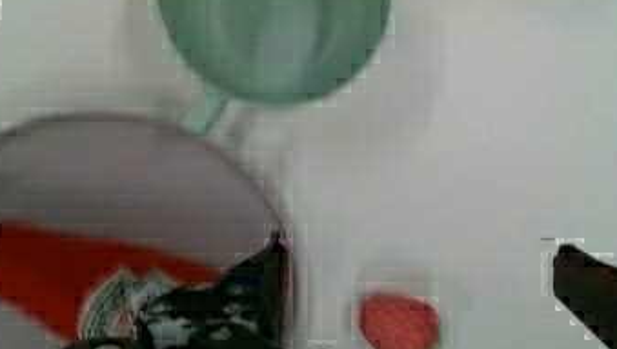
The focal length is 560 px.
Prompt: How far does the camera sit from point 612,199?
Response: 0.336 m.

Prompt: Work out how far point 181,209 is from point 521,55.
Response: 0.228 m.

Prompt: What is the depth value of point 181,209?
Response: 0.352 m.

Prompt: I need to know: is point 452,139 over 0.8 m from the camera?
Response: No.

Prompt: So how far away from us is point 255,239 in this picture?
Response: 0.347 m.

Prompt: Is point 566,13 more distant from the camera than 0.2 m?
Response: Yes.

